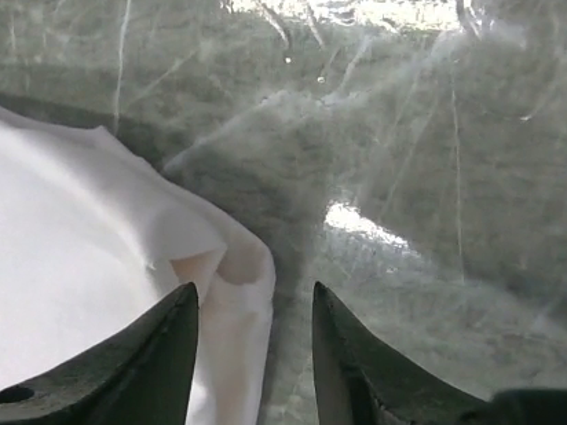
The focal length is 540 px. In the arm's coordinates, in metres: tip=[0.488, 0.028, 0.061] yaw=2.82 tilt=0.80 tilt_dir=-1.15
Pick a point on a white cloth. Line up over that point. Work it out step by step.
White cloth: pixel (28, 237)
Spot straight below the gripper: (332, 251)
Offset right in the image ≈ -0.128 m
Offset up in the image ≈ -0.011 m (measured parallel to the ground, though from here the point appears above the landing spot)
Image right, in the arm's axes = (cos(yaw), sin(yaw)) = (cos(2.82), sin(2.82)) = (-0.949, 0.316)
Image up, in the arm's axes = (-sin(yaw), cos(yaw)) = (-0.316, -0.949)
Move = offset right * image right + offset up * image up = -0.128 * (-0.949, 0.316) + (-0.011) * (-0.316, -0.949) = (0.125, -0.030) m
Goal = tip + move = (0.488, 0.028) + (0.125, -0.030) = (0.613, -0.002) m
Distance to move = sqrt(0.125^2 + (-0.030)^2) = 0.129 m
Already lined up (within 0.02 m)? 0.129 >= 0.02, so no
